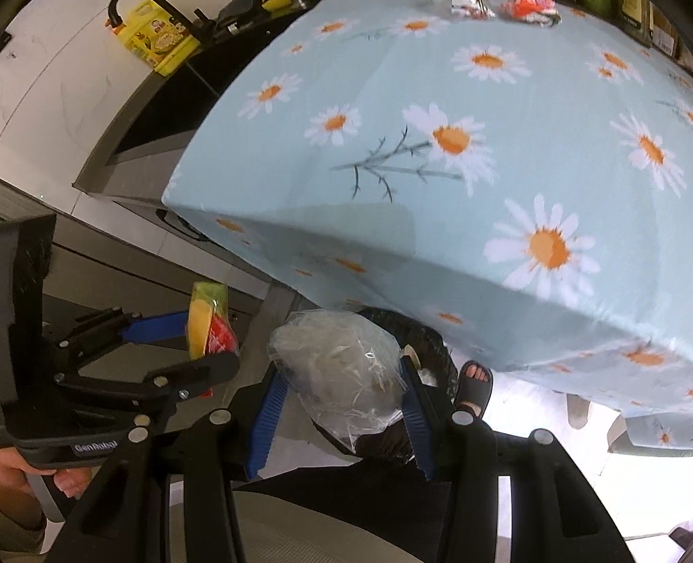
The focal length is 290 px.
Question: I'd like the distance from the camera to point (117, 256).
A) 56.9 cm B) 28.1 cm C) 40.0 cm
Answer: A

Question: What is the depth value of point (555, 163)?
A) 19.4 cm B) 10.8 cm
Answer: B

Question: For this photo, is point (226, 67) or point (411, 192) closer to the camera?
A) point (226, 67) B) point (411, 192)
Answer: B

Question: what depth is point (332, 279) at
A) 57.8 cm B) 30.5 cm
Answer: B

